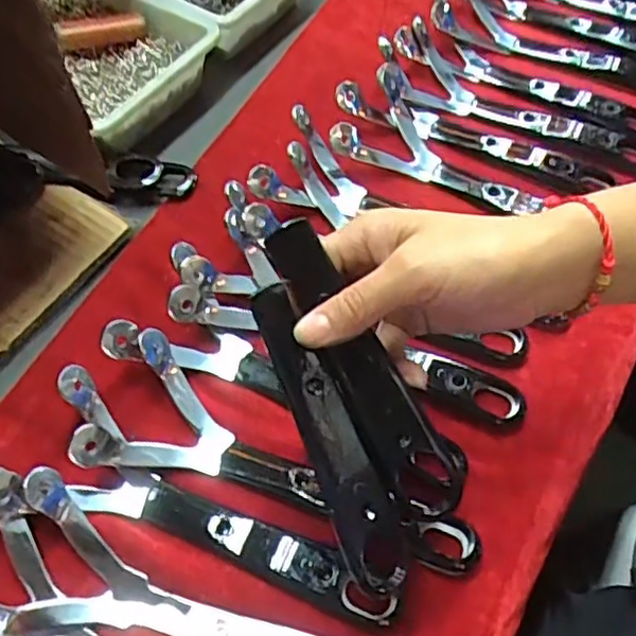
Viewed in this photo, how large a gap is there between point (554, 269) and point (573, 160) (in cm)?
25.1

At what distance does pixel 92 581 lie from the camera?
35.5 cm

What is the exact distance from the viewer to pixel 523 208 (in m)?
0.484

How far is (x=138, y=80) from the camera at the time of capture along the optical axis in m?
0.548

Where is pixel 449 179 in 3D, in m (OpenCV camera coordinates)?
(0.100, -0.104, 0.508)

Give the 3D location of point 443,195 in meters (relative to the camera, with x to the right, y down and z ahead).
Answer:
(0.095, -0.093, 0.511)

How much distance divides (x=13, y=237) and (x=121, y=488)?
206 millimetres

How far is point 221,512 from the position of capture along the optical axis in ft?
1.236

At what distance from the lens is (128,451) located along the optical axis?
38.4cm

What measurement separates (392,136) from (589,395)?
0.800 feet

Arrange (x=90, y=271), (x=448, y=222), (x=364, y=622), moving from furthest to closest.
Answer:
(x=90, y=271)
(x=364, y=622)
(x=448, y=222)

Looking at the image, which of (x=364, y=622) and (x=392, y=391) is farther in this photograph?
(x=364, y=622)

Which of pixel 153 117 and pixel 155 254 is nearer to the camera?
pixel 155 254

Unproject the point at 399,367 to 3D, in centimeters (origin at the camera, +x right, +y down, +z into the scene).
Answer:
(3.7, 2.3, 30.8)

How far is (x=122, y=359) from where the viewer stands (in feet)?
1.348

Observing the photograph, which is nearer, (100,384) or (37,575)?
(37,575)

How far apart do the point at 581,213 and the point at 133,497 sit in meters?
0.278

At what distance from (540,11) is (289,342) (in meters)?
0.498

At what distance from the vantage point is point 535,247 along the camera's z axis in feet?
0.943

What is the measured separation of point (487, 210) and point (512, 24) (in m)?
0.231

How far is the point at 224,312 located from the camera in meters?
0.435

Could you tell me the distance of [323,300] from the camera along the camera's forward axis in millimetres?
303

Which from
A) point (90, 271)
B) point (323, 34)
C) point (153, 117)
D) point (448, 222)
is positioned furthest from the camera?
point (323, 34)
